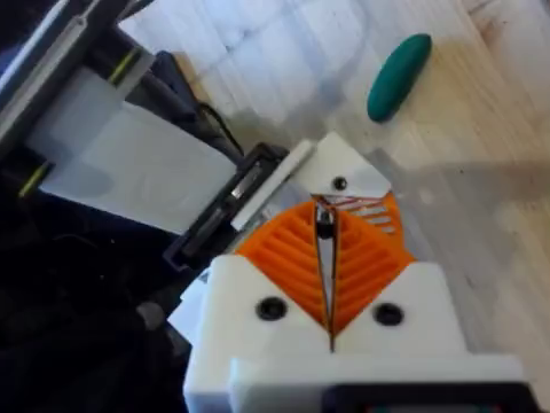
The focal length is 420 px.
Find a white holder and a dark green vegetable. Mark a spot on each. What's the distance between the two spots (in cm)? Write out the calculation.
White holder: pixel (335, 172), depth ≈ 25.8 cm
Dark green vegetable: pixel (397, 75), depth ≈ 38.5 cm
Gap in the image plane ≈ 11.5 cm
Depth gap = 38.5 − 25.8 = 12.7 cm
Straight-line distance = √(gap in the image plane² + depth gap²) = √(11.5² + 12.7²) = 17.1 cm
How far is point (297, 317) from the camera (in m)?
0.13
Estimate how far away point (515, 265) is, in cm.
40.5
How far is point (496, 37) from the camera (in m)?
0.39
